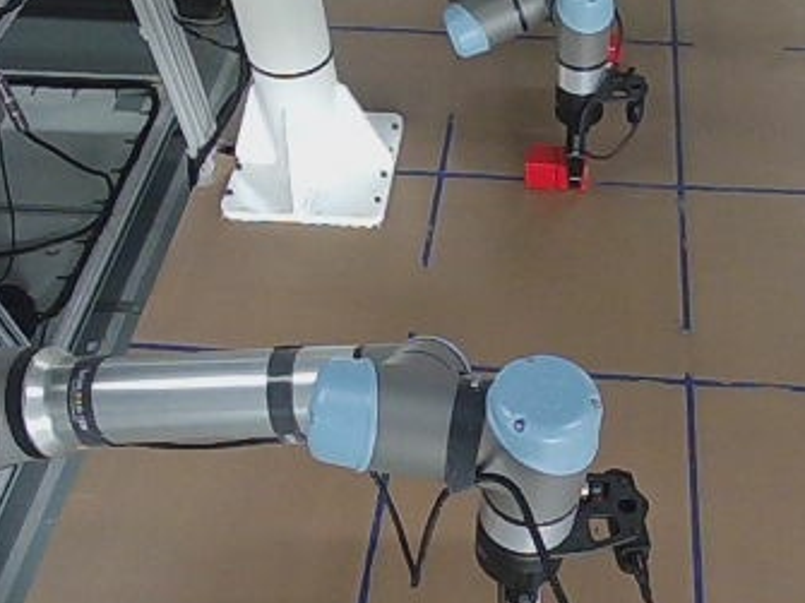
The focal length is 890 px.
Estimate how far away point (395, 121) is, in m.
1.54
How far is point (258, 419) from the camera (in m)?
0.72
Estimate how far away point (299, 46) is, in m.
1.24
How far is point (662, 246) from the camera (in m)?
1.39
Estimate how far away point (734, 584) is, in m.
1.06
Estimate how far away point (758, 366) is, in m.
1.26
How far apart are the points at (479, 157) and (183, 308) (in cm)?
54.5
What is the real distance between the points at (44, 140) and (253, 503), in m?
2.01
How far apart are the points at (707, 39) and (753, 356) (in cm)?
76.9
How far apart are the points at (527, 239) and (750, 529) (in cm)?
57.6
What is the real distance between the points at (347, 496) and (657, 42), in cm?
109.8
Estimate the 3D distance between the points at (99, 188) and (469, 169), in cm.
151.4
